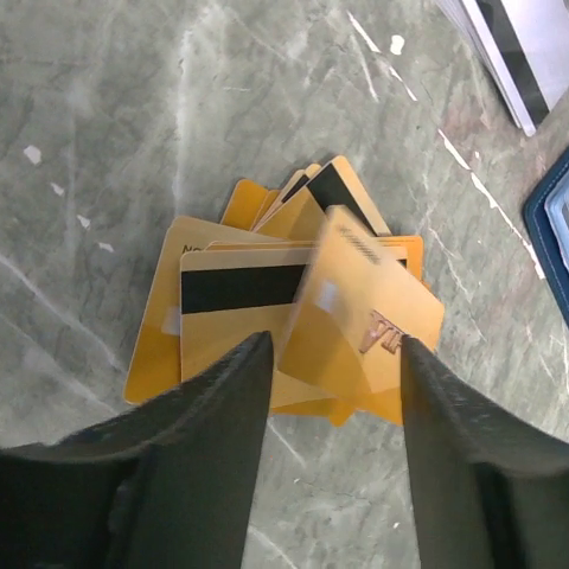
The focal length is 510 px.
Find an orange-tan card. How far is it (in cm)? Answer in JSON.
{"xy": [363, 301], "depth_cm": 17.3}
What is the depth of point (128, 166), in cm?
14.5
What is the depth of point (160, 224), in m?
0.15
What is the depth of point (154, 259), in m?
0.15
